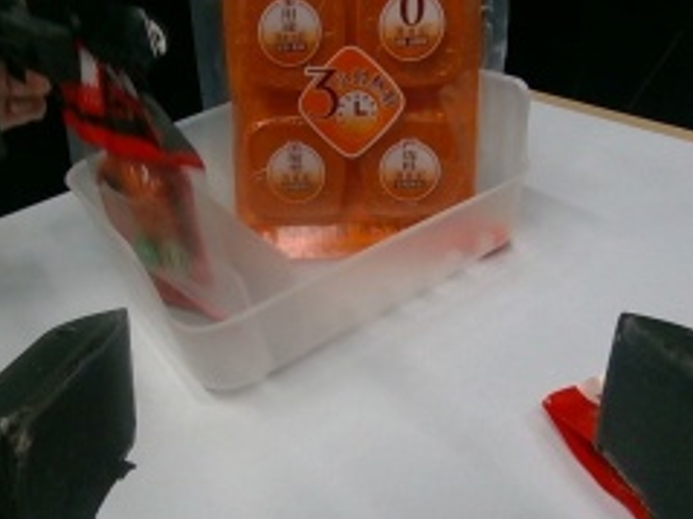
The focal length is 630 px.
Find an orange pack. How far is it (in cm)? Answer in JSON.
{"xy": [352, 47], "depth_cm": 35.2}
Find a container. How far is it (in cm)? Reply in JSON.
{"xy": [294, 302], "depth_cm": 30.0}
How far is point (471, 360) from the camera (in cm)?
31.4
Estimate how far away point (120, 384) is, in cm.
8.7
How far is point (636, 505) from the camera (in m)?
0.233
